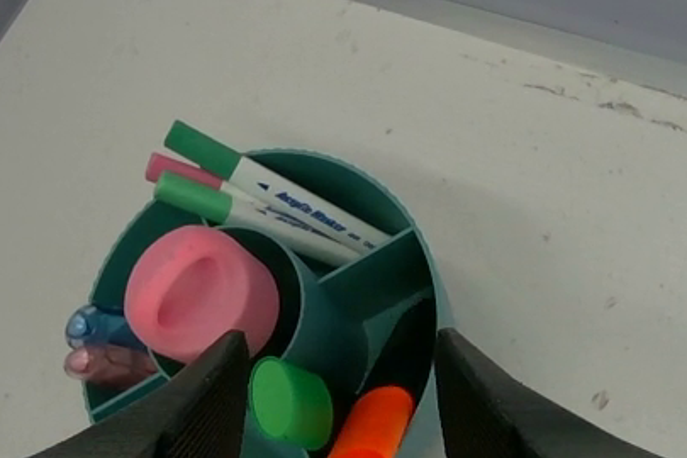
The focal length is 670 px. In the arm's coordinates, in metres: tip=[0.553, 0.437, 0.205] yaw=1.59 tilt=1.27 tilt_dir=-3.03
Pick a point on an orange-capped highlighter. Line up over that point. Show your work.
Orange-capped highlighter: at (368, 438)
Spot straight below the gripper: (413, 395)
Gap right in the image ≈ -0.013 m
Gap up in the image ≈ -0.016 m
Image right, in the arm's axes = (cos(yaw), sin(yaw)) = (cos(1.59), sin(1.59)) = (-0.019, 1.000)
Image up, in the arm's axes = (-sin(yaw), cos(yaw)) = (-1.000, -0.019)
Move = gap right × image right + gap up × image up = -0.013 × (-0.019, 1.000) + (-0.016) × (-1.000, -0.019) = (0.016, -0.013) m
New position = tip + move = (0.553, 0.437) + (0.016, -0.013) = (0.569, 0.424) m
Distance to move = √(0.016² + (-0.013)²) = 0.021 m
Already lined up (within 0.02 m)? 0.021 ≥ 0.02, so no
